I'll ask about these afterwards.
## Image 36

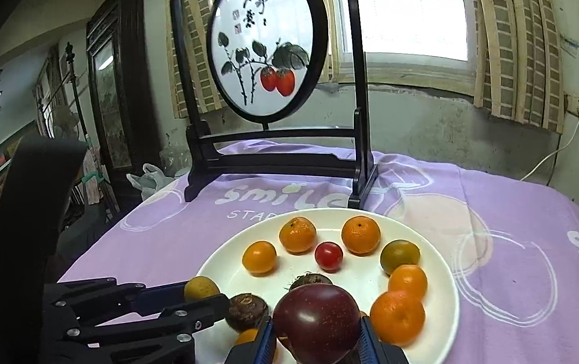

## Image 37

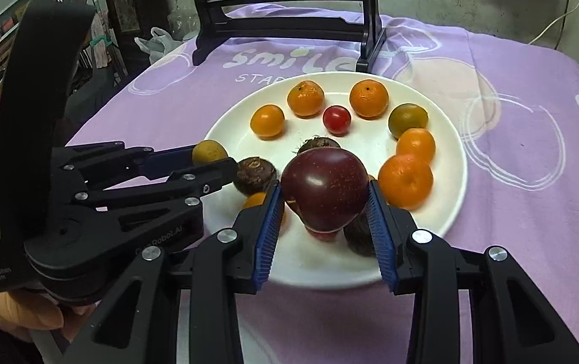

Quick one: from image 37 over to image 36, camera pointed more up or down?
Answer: up
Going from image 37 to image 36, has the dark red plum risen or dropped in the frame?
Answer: dropped
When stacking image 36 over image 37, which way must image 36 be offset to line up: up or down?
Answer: up
